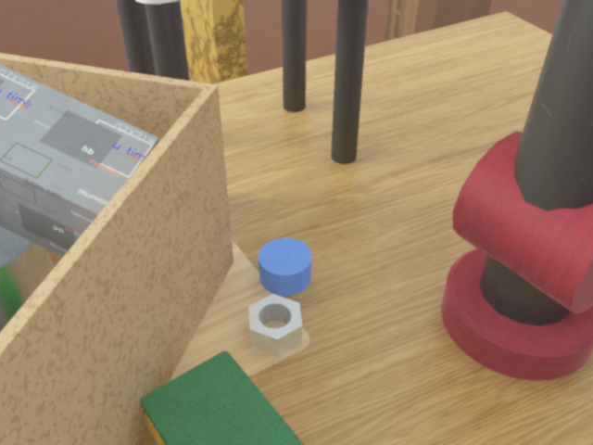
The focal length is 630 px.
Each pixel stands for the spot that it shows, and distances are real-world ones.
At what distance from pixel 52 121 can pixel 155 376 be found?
0.18 m

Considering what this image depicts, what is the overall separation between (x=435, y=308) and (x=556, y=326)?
0.298 ft

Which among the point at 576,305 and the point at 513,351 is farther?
the point at 513,351

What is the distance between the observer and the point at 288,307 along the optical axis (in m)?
0.47

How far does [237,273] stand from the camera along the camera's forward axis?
52.9 centimetres

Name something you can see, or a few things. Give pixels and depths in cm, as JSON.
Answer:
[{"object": "nut", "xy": [275, 336], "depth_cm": 45.3}, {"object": "cylinder", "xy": [284, 266], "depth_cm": 50.2}]

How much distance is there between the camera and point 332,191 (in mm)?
616

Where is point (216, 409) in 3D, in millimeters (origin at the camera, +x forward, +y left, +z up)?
(397, 51, -119)

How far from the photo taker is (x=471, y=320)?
0.45 metres

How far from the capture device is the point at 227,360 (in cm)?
42.6

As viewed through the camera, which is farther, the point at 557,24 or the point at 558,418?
the point at 558,418

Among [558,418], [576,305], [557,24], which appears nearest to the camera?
[557,24]

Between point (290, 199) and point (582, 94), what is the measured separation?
1.026ft

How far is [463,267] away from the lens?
0.49 meters

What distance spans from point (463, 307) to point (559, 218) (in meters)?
0.11

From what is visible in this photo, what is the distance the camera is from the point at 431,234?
0.57 meters

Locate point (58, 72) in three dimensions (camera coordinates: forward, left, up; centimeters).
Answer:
(45.3, 17.4, 11.0)

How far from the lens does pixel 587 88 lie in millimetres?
336
